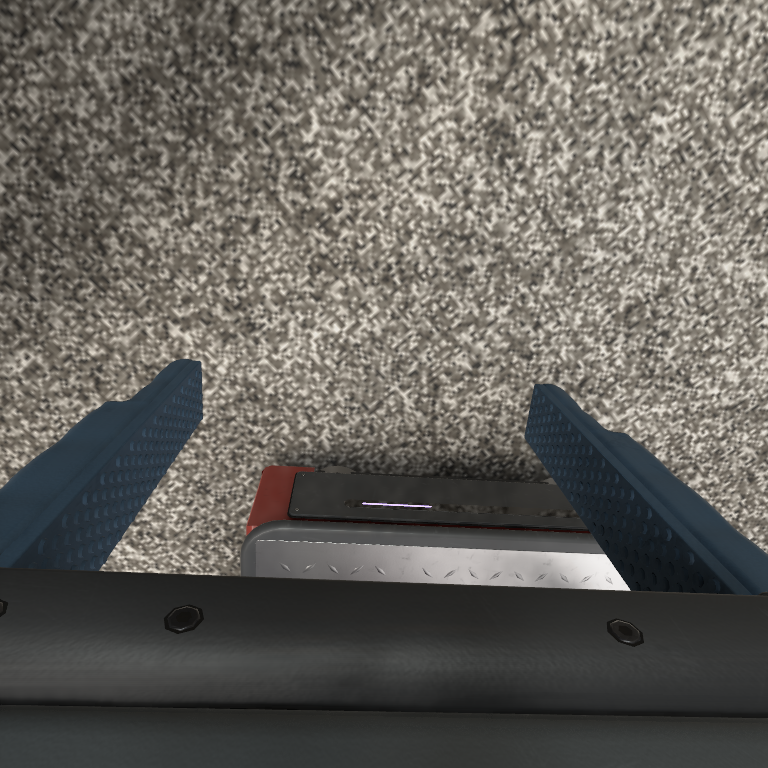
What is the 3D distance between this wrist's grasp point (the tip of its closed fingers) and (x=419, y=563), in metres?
0.464

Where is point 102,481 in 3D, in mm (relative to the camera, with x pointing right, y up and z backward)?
(-64, -22, -120)

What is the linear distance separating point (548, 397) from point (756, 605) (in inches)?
4.68

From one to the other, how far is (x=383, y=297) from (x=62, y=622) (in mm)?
642

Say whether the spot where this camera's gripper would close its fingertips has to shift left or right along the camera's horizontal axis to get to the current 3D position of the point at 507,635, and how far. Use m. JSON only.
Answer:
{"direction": "right", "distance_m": 0.022}

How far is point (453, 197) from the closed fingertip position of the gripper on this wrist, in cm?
50.4

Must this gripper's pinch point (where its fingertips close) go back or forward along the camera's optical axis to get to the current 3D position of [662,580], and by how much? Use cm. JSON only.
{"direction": "back", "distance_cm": 8.9}

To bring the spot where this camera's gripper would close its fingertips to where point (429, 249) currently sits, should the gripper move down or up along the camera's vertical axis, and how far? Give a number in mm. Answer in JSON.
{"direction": "up", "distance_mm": 177}

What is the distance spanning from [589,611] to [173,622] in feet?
0.185

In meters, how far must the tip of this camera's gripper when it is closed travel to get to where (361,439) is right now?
0.567

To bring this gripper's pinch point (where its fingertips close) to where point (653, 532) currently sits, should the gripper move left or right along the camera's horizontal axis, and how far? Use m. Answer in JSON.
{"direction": "right", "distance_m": 0.069}

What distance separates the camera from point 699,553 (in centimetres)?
11.0

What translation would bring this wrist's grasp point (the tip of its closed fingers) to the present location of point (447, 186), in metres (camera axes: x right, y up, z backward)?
(0.083, 0.246, -0.432)

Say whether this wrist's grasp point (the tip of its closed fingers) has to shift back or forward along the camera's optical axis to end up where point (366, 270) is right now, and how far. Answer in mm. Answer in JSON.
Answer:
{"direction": "forward", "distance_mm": 467}

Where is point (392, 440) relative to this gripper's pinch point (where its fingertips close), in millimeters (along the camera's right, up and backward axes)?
(18, -76, -565)

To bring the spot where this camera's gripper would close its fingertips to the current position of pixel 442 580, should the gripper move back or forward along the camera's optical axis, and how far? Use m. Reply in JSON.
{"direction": "forward", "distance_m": 0.425}

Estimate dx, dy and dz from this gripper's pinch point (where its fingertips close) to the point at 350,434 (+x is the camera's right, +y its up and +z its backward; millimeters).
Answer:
(-43, -67, -558)

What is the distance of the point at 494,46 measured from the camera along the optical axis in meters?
0.585

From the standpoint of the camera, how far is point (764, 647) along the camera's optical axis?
0.071 metres

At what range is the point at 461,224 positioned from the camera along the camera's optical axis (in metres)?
0.658
